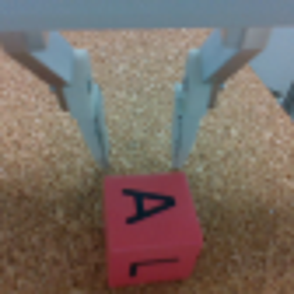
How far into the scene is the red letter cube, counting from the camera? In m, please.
Around 0.138 m.
